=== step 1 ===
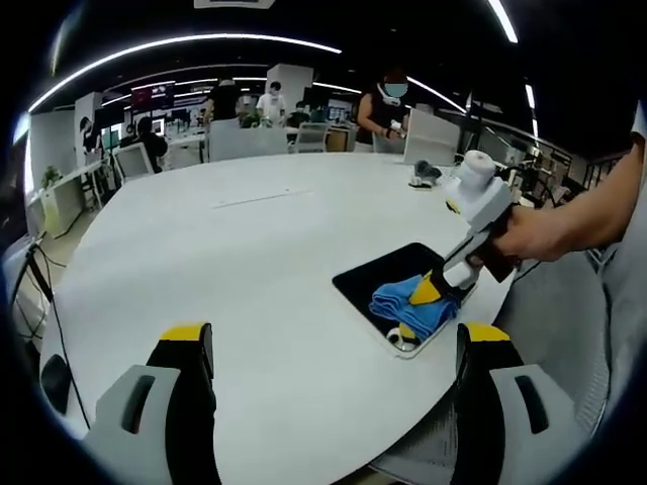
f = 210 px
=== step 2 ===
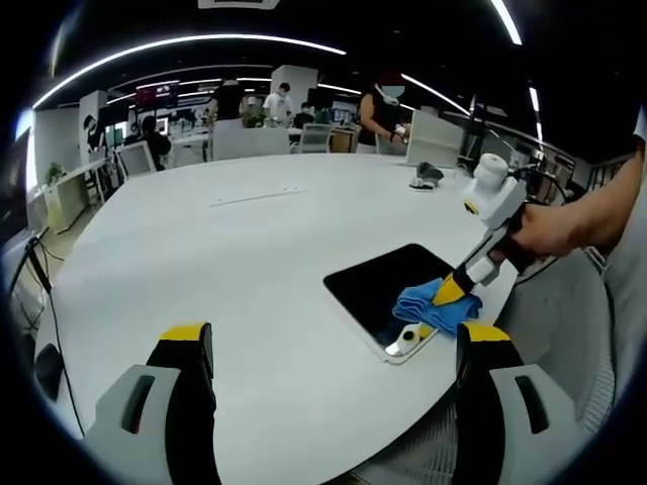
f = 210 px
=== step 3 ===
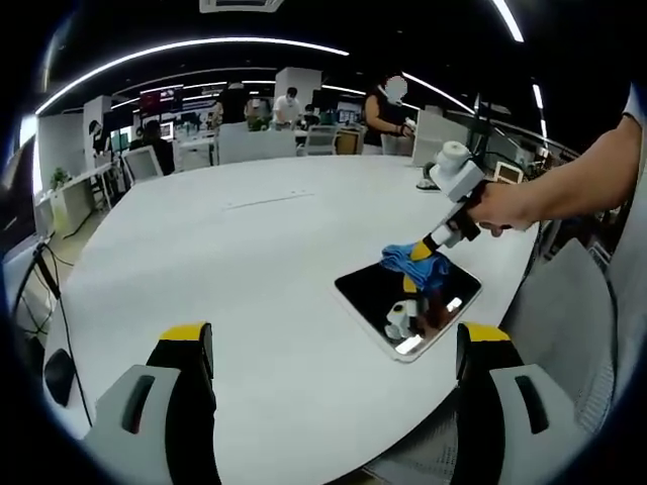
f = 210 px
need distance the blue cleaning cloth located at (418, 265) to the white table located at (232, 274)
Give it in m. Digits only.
0.308
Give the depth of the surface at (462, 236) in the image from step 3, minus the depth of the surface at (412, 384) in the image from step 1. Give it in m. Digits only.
0.099
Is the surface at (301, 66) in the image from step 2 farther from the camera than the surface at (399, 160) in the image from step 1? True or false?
true
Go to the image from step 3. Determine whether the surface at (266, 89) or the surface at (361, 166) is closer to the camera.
surface at (361, 166)
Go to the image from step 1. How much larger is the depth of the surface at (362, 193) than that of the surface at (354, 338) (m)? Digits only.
0.452
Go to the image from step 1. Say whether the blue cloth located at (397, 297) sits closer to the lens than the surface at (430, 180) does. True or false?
true
